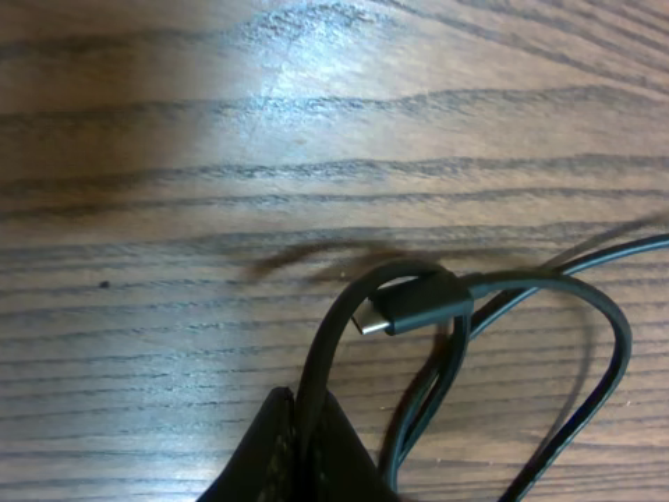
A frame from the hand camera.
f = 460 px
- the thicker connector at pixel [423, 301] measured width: 0.01 m
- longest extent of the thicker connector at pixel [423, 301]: 0.03 m
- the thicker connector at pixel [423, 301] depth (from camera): 0.11 m
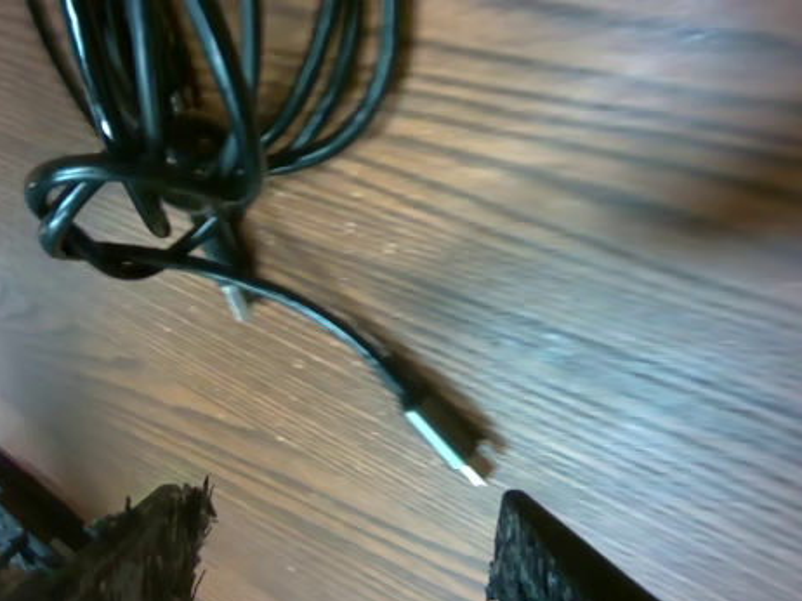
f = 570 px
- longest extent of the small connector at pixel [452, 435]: 0.03 m
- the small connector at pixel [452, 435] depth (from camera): 0.16 m
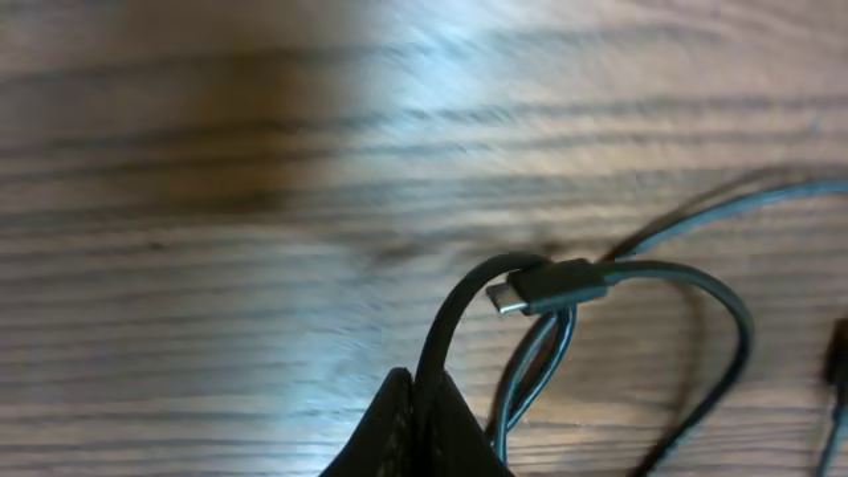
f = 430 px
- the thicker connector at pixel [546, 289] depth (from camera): 0.11 m
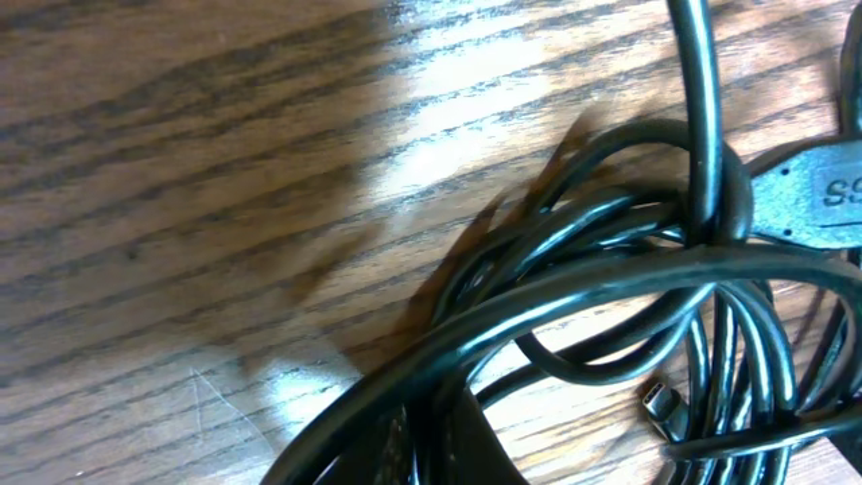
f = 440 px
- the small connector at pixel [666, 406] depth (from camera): 0.13 m
